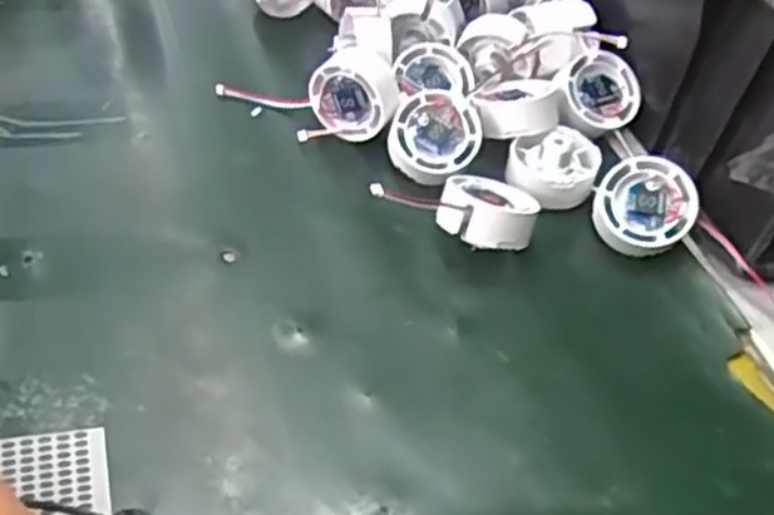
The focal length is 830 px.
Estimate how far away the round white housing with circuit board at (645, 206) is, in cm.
49.3
